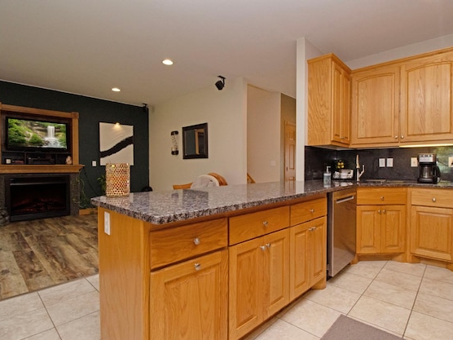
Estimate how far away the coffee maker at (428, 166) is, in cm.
292.0
